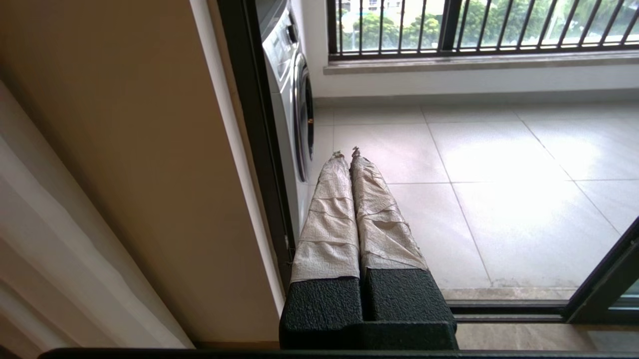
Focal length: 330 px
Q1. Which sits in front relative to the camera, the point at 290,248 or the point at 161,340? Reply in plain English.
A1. The point at 161,340, I think.

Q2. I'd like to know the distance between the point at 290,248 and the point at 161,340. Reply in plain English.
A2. My estimate is 290 millimetres.

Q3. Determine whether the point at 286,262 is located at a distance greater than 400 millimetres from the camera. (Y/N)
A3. Y

